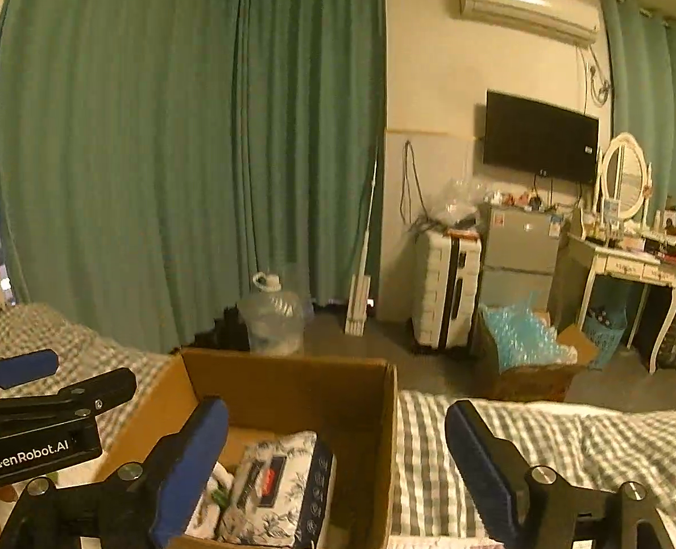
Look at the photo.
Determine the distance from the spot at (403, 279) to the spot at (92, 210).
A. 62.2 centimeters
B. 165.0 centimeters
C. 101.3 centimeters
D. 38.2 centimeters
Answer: B.
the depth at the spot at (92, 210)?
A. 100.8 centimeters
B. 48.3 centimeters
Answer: A.
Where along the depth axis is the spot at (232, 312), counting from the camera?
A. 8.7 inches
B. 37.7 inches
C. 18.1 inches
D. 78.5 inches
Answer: D.
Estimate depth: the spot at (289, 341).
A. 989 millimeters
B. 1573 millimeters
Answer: B.
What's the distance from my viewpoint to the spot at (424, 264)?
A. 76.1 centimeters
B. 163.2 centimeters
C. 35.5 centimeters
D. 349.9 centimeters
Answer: B.
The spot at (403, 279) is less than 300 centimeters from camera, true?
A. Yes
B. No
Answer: A.
